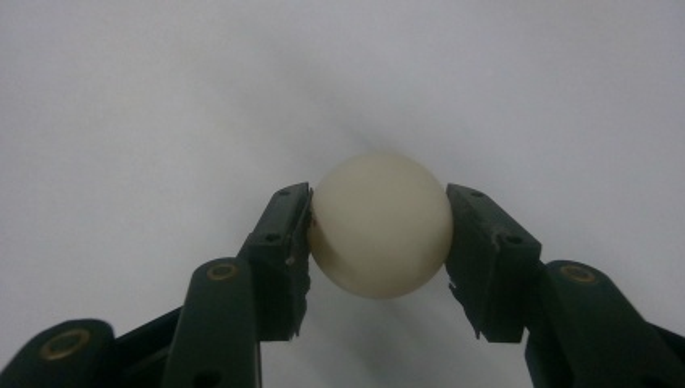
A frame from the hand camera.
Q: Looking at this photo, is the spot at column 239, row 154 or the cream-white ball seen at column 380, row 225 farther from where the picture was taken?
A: The spot at column 239, row 154.
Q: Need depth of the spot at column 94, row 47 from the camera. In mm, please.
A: Roughly 172 mm.
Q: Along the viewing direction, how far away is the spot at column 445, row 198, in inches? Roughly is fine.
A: Roughly 4 in.
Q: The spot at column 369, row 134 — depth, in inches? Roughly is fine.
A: Roughly 7 in.
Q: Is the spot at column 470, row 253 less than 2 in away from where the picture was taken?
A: No.
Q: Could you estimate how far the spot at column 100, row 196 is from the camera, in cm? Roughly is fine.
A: Roughly 15 cm.
